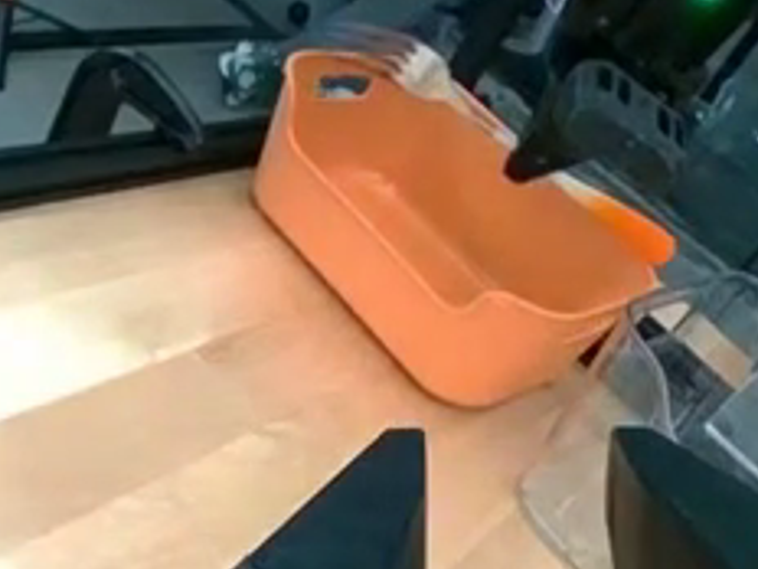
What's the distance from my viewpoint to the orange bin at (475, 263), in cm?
The orange bin at (475, 263) sits about 63.2 centimetres away.
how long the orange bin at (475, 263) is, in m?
Around 0.211 metres long.
